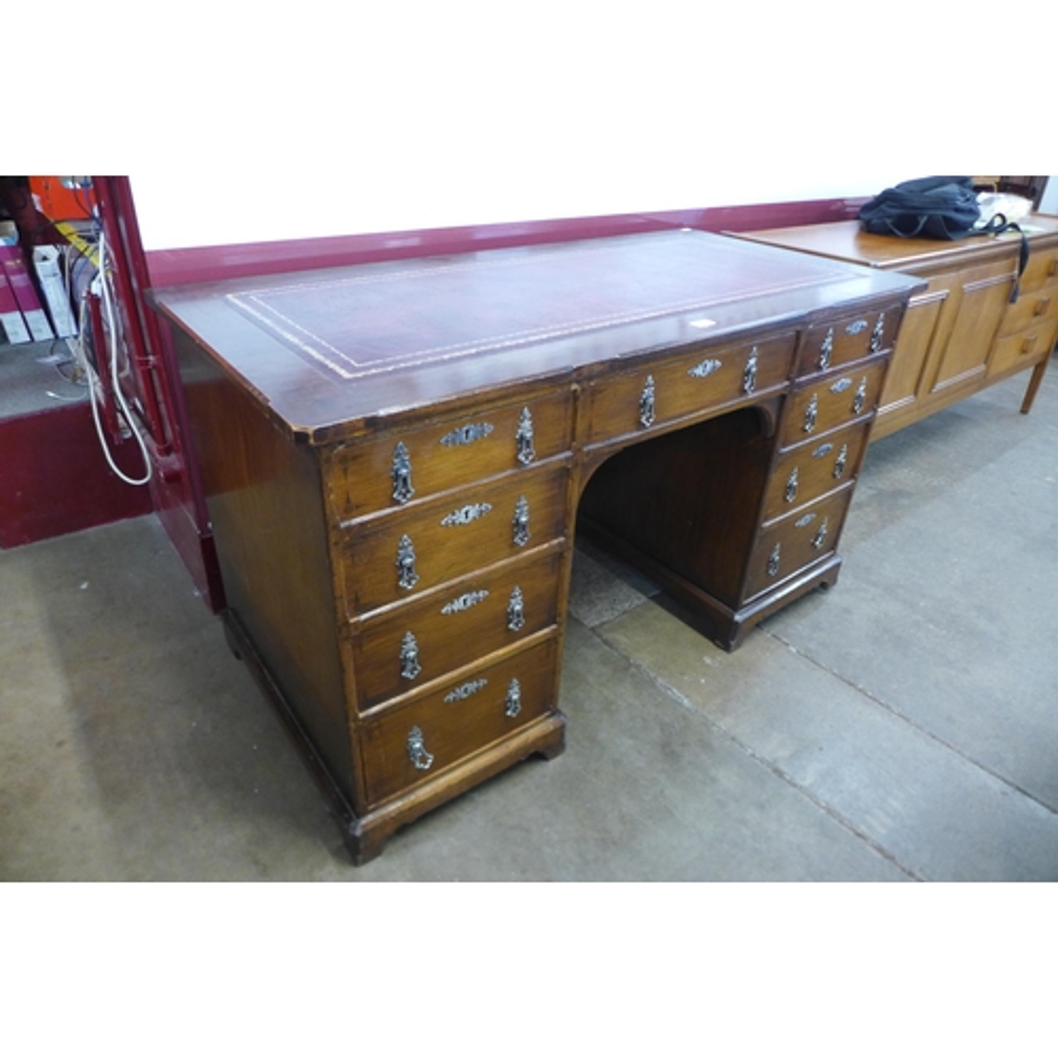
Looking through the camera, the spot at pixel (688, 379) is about 1.840 m away.
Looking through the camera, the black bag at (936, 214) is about 2.767 m away.
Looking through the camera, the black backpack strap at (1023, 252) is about 3.018 m away.
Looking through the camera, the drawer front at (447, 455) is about 1.601 m away.
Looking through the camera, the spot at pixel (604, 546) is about 2.674 m away.
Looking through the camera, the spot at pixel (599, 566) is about 2.643 m away.
